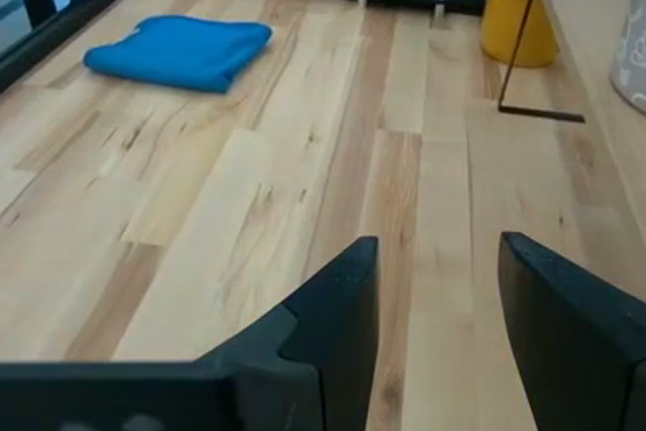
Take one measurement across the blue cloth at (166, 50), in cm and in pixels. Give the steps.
Actual size ≈ 15.1 cm
Opposite edges: (107, 45), (252, 59)
Size in pixels = √((252 − 107)² + (59 − 45)²) = 146 px
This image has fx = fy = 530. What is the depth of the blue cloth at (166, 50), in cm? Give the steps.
Distance = focal length × actual size ÷ size in pixels = 530 × 15.1 ÷ 146 = 54.8 cm
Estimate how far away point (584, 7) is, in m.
0.423
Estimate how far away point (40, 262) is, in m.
0.361
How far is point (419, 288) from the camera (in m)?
0.380
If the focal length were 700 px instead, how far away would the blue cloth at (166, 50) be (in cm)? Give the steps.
Distance = focal length × actual size ÷ size in pixels = 700 × 15.1 ÷ 146 = 72.4 cm
